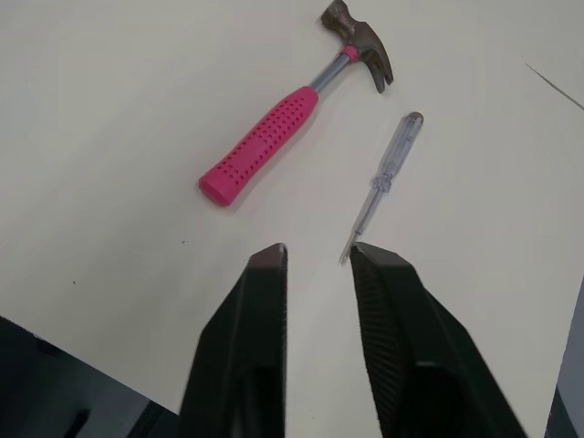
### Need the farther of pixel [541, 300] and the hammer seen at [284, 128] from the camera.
Pixel [541, 300] is the farther one.

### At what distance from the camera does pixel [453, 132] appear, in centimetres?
Looks like 28.4 cm.

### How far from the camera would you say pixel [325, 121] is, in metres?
The depth is 0.252 m.

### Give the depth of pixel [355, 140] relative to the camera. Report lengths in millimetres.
256 mm or so.

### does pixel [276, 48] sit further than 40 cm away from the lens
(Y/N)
N

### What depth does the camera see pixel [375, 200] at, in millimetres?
Depth: 251 mm.

